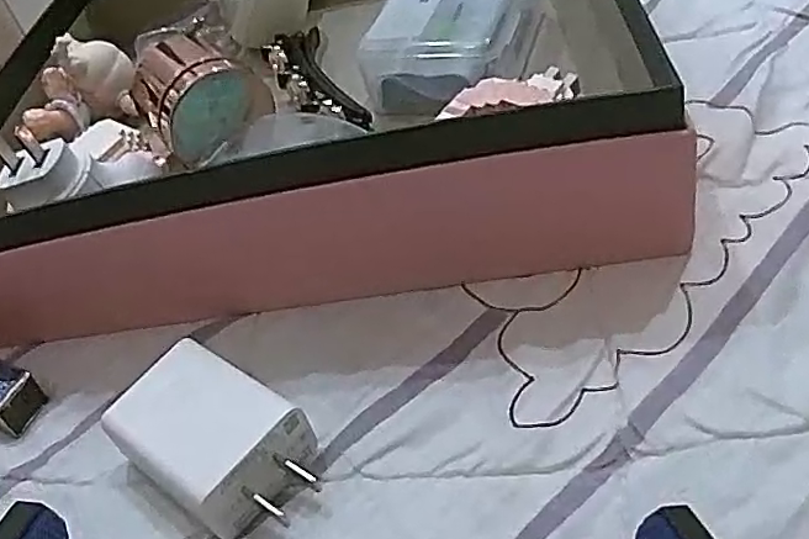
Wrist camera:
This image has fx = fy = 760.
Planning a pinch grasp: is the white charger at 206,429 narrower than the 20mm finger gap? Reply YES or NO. NO
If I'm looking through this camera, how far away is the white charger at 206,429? 20.1cm
